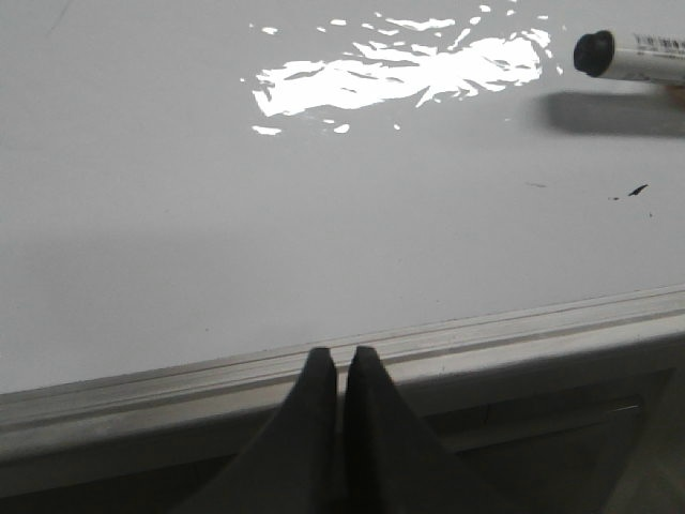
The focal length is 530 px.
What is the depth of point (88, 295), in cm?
17.8
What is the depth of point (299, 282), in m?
0.187
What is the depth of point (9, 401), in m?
0.148
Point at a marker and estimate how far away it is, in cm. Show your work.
Pixel: (632, 56)
Edges: (627, 79), (633, 35)
Apparent span = sqrt((633 - 627)^2 + (79 - 35)^2) = 44 px
Physical span ≈ 1.6 cm
Depth = focal length * physical span / apparent span = 530 * 1.6 / 44 = 19.3 cm
